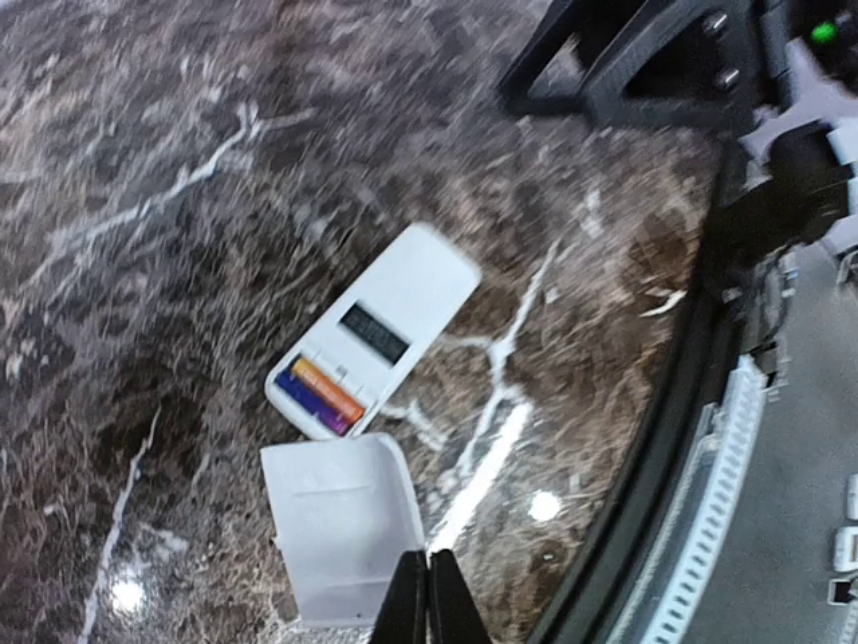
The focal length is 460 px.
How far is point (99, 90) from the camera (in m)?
0.26
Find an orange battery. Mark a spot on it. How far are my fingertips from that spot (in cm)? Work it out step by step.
Where the fingertips would meet: pixel (428, 567), depth ≈ 9.2 cm
Orange battery: pixel (304, 369), depth ≈ 22.6 cm
Forward = object depth - fingertip depth = 22.6 - 9.2 = 13.4 cm
Right of the fingertips ≈ -5.9 cm
Down from the fingertips ≈ -3.1 cm
Distance = √(forward² + right² + down²) = √(13.4² + (-5.9)² + (-3.1)²) = 15.0 cm
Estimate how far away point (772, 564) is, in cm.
28.3
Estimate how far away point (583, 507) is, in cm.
25.8
